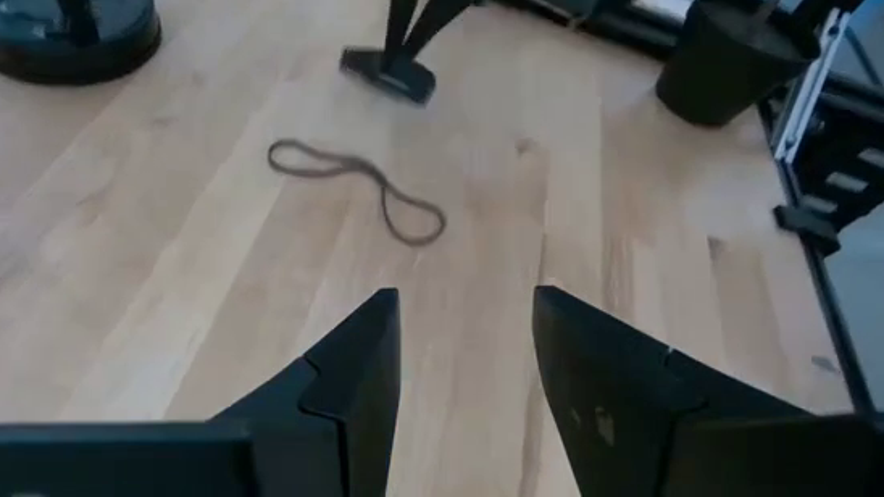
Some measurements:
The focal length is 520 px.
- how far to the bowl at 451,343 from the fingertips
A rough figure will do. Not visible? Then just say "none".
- none
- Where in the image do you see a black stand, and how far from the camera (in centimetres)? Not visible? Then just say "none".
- 60,21, 37 centimetres
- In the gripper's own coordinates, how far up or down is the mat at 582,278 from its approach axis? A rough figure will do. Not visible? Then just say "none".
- none
